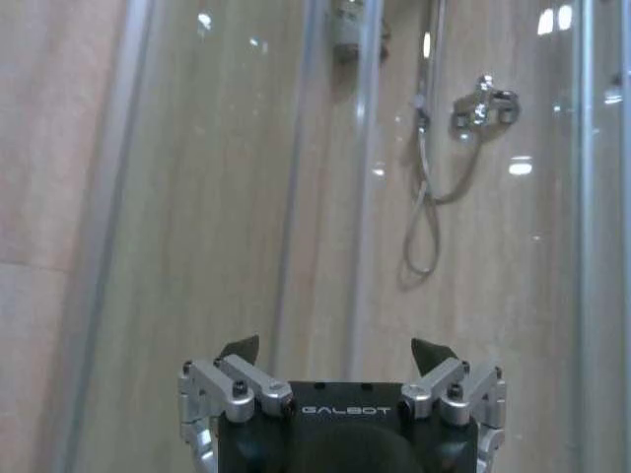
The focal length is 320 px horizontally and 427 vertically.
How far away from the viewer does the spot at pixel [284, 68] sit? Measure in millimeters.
Approx. 1077 mm
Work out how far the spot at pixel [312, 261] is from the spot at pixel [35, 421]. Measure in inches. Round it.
Approx. 34 in
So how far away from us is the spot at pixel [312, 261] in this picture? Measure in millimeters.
Approx. 1266 mm
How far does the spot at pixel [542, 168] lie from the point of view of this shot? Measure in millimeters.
Approx. 1048 mm
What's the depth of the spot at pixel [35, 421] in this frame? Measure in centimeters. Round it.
Approx. 54 cm
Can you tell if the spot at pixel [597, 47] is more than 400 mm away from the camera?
Yes
